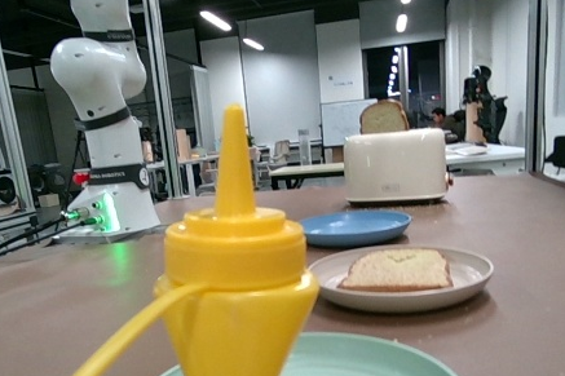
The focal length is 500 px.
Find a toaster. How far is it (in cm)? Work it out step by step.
Pixel: (398, 166)
Opposite edges: (344, 170), (444, 163)
Size in pixels = √((444 − 344)² + (170 − 163)²) = 100 px
Actual size ≈ 22.9 cm
Distance = focal length × actual size / size in pixels = 500 × 22.9 / 100 = 114.5 cm
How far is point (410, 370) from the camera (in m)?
0.331
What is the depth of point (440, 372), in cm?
30.9
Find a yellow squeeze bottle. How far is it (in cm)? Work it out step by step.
Pixel: (233, 331)
Opposite edges: (175, 348), (302, 325)
Size in pixels = √((302 − 175)² + (348 − 325)²) = 129 px
Actual size ≈ 3.0 cm
Distance = focal length × actual size / size in pixels = 500 × 3.0 / 129 = 11.6 cm
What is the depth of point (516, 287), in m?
0.522
